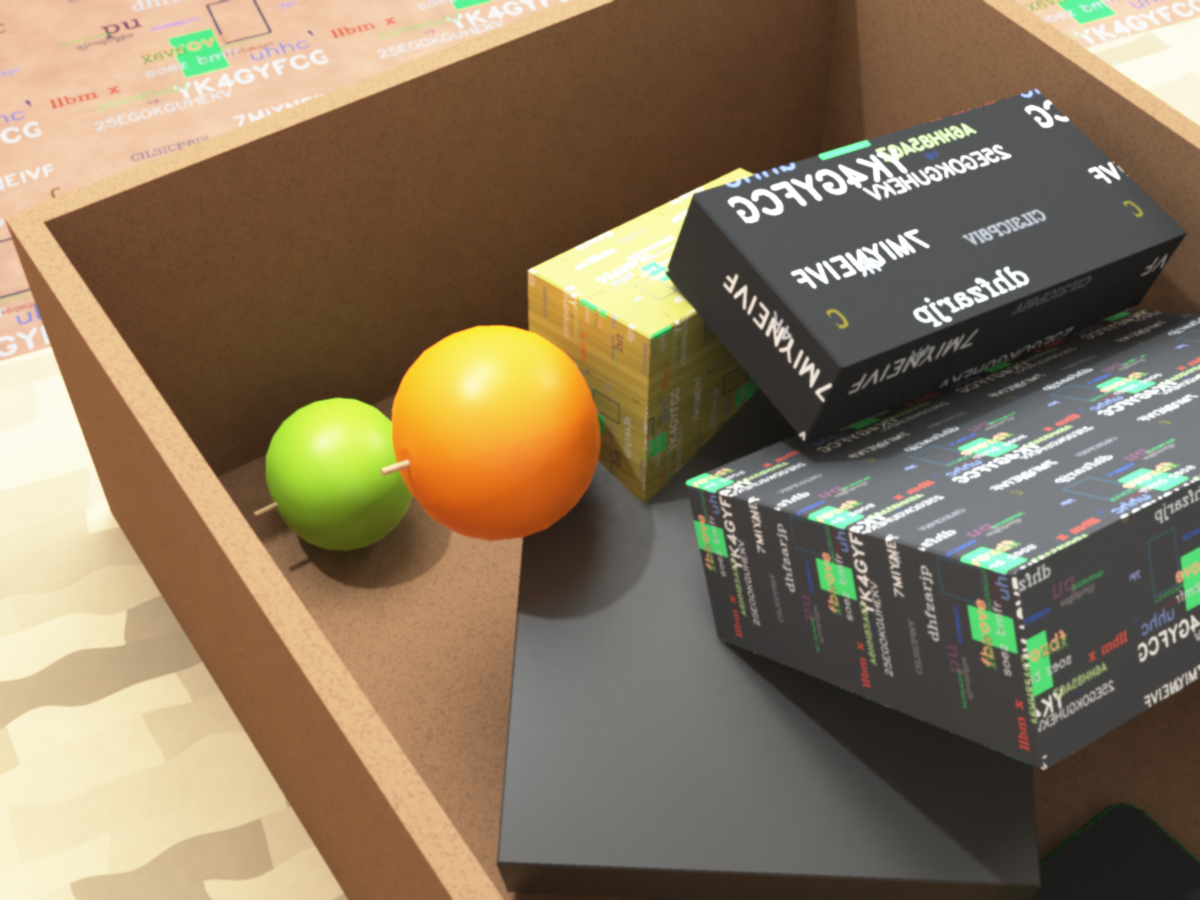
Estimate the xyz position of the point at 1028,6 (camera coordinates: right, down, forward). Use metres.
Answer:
(0.595, -0.616, 2.291)

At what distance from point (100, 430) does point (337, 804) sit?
0.194 meters

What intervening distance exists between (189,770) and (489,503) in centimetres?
17.9

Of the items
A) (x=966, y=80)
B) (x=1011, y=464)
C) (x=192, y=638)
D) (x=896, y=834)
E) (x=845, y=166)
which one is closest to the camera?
(x=1011, y=464)

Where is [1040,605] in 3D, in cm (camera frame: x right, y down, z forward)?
(12.2, 4.3, 45.5)

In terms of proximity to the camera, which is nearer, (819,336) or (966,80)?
(819,336)

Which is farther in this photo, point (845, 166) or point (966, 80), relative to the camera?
point (966, 80)

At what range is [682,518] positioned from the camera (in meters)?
0.619

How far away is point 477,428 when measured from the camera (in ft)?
1.834

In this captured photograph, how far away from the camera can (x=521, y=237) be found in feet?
2.468

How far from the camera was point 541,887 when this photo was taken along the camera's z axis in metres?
0.590

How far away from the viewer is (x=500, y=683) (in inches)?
26.19

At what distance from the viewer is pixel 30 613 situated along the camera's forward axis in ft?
2.274

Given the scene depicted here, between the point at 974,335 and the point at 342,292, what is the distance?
0.278 metres

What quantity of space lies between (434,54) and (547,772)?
29.1 centimetres

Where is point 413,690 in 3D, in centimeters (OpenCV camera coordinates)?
(-7.5, 9.7, 66.3)

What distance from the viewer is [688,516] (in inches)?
24.38

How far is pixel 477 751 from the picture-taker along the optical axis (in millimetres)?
644

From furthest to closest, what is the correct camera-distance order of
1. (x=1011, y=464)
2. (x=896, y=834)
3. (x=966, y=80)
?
(x=966, y=80) → (x=896, y=834) → (x=1011, y=464)

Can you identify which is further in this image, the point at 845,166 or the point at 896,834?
the point at 845,166

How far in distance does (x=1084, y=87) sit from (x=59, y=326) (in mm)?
409

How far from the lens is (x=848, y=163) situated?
60.0cm

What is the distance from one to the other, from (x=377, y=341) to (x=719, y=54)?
203 millimetres
